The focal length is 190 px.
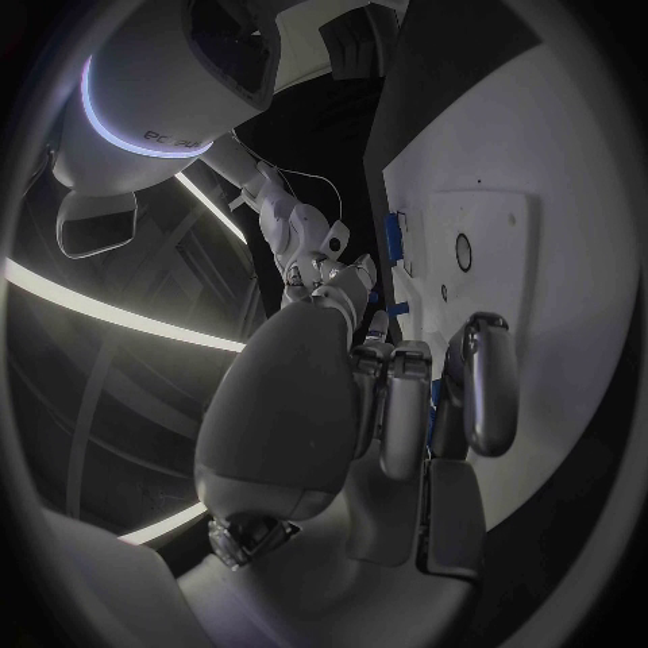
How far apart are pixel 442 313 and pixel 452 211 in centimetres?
8.4

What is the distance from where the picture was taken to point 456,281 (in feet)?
0.381

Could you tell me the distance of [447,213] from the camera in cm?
10.8

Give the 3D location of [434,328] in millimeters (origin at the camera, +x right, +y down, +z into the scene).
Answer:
(134, 5, 203)

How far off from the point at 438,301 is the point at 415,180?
111mm

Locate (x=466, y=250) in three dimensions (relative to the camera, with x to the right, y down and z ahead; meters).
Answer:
(0.091, -0.038, 0.094)

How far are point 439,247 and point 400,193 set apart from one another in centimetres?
13.9

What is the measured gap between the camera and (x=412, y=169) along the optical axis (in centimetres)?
16.3

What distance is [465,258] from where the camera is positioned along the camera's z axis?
9.8 centimetres

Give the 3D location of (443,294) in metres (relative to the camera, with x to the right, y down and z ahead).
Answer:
(0.109, -0.021, 0.147)

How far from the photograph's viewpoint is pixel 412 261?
19.9 cm

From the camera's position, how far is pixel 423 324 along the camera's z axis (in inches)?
9.92

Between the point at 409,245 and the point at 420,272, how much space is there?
0.098ft

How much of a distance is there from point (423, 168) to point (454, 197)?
69 mm

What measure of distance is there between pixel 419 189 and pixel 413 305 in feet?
0.446

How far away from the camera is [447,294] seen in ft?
0.452

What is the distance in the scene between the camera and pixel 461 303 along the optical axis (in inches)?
4.52

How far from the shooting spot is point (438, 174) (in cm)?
11.4
